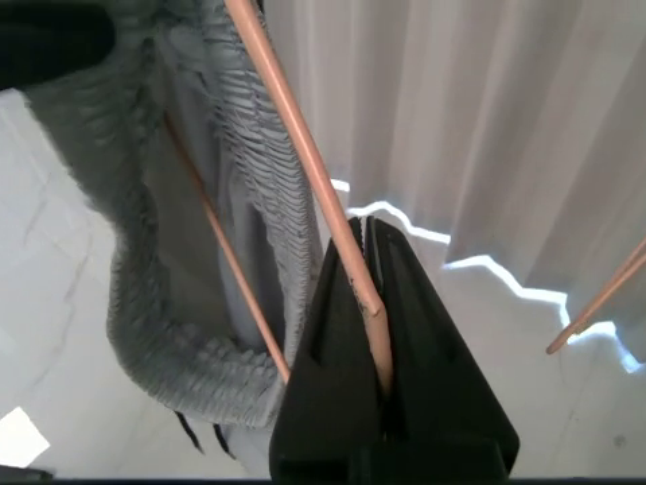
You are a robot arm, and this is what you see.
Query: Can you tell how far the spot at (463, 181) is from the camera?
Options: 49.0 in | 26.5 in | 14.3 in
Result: 49.0 in
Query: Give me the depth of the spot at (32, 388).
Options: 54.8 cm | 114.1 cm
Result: 114.1 cm
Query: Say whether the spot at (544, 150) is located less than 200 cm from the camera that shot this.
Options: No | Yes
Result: Yes
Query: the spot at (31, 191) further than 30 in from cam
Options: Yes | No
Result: Yes
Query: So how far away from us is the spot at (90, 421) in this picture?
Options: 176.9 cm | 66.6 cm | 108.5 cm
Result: 108.5 cm
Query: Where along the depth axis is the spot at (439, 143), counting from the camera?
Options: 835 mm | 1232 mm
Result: 1232 mm
